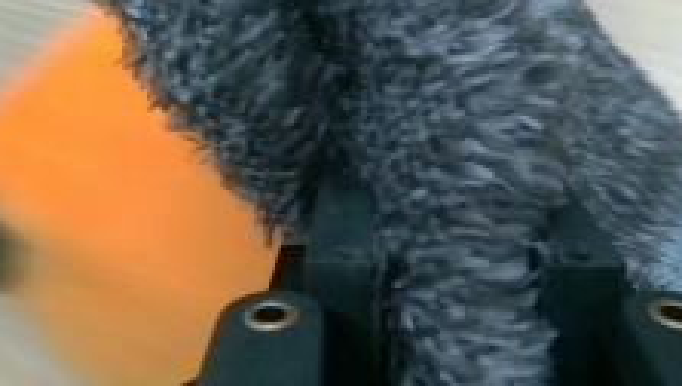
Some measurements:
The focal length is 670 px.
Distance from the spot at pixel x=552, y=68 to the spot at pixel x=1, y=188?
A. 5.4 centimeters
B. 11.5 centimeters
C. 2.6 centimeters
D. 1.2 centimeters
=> B
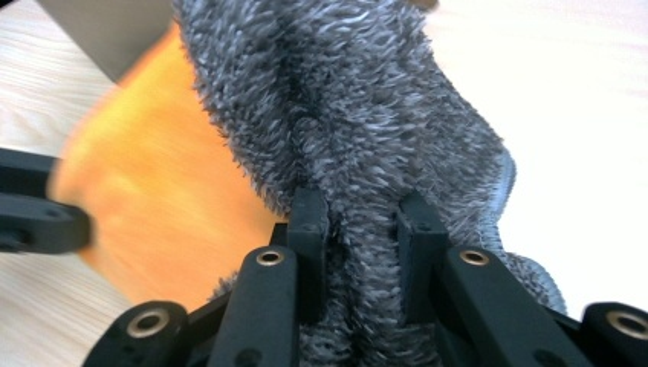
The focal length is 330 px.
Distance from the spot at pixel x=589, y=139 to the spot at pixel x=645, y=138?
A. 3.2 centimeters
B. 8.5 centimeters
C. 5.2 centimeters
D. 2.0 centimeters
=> A
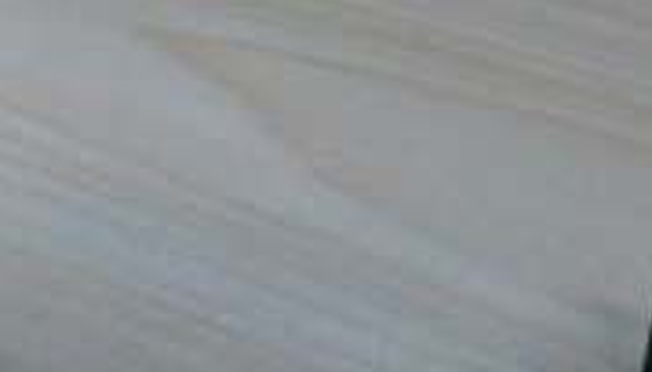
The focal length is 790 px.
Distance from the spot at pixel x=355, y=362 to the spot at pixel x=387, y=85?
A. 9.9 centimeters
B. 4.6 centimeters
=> B
